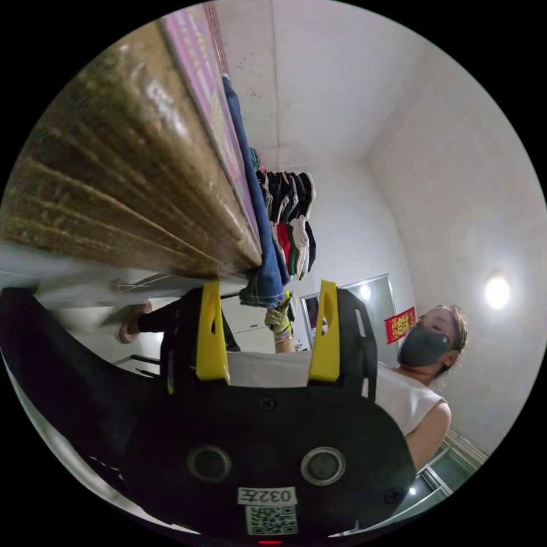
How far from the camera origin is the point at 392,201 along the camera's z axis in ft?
7.734

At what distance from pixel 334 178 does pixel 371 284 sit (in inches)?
80.11

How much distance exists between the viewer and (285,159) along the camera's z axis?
2.306m

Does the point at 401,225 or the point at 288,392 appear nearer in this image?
the point at 288,392

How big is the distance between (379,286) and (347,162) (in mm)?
2484

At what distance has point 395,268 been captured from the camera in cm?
243.9

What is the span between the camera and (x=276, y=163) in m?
2.343

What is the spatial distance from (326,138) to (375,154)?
1134 millimetres

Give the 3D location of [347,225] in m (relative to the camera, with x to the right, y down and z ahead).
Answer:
(1.194, -0.896, 2.455)

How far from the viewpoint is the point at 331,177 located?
248.8 cm

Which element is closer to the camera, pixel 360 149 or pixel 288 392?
pixel 288 392

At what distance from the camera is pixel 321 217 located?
8.058ft

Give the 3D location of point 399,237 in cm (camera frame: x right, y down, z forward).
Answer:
(232.4, -79.4, 244.7)

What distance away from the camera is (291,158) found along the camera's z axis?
7.559 feet

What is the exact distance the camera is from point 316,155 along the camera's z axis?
90.73 inches

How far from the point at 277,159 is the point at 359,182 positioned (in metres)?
1.578

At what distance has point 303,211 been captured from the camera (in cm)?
137.9

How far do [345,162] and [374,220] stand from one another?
1.321 meters

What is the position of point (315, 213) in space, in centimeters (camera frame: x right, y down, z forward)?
(65.2, -108.0, 245.6)

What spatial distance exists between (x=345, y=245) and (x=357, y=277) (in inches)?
21.98

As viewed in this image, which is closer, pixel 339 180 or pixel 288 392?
pixel 288 392
